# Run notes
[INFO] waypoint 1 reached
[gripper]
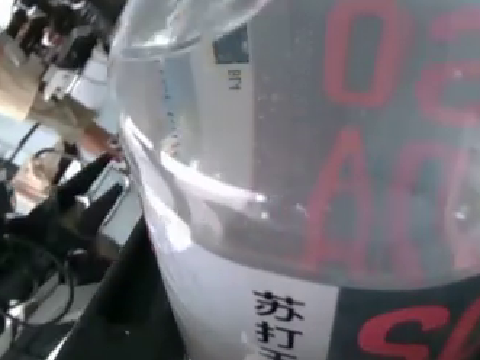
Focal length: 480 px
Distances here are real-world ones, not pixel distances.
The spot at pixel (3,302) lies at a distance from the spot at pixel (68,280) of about 6.5 centimeters.
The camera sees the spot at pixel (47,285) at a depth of 51.3 centimeters.
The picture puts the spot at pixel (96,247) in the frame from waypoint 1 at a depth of 54.4 centimeters.
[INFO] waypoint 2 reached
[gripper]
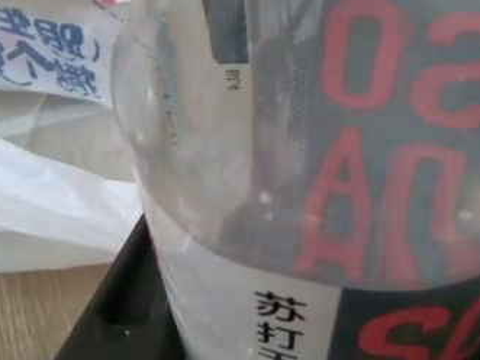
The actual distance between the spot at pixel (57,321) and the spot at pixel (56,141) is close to 9.8 centimeters.
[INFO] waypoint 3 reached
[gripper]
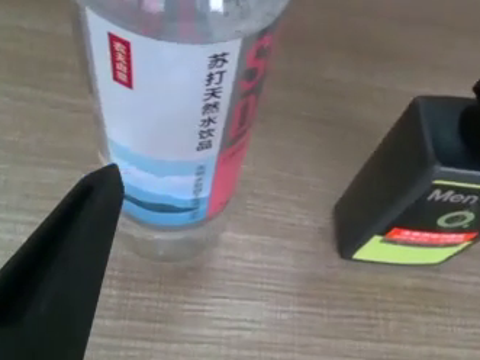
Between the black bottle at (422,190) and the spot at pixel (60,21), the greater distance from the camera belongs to the spot at pixel (60,21).
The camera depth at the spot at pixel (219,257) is 23.0 centimeters.
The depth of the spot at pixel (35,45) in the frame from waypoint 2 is 27.1 centimeters.
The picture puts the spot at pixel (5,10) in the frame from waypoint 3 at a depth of 26.7 centimeters.
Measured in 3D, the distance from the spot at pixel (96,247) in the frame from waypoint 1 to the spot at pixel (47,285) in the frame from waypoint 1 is 6.5 centimeters.
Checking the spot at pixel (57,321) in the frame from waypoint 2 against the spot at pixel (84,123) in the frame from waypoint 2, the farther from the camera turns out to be the spot at pixel (84,123) in the frame from waypoint 2.
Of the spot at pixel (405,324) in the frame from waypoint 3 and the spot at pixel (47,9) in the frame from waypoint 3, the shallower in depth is the spot at pixel (405,324) in the frame from waypoint 3.
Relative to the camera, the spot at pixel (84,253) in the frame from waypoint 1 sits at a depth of 53.5 centimeters.
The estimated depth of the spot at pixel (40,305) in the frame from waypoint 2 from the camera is 20.1 centimeters.
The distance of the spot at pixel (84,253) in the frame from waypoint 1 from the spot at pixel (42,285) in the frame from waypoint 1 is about 5.4 centimeters.
